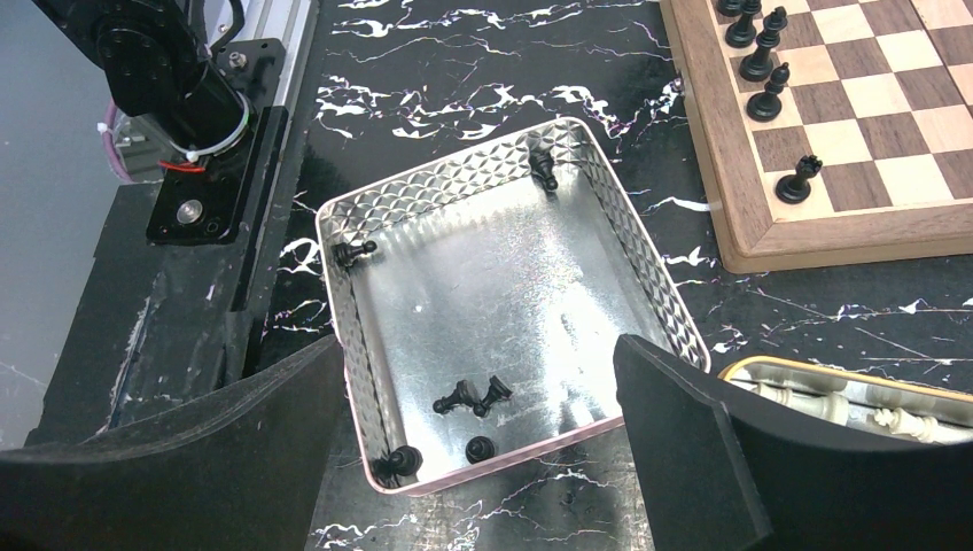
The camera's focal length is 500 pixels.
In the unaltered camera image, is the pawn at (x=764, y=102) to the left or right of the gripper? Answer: right
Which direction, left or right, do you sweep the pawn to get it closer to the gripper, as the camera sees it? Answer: left
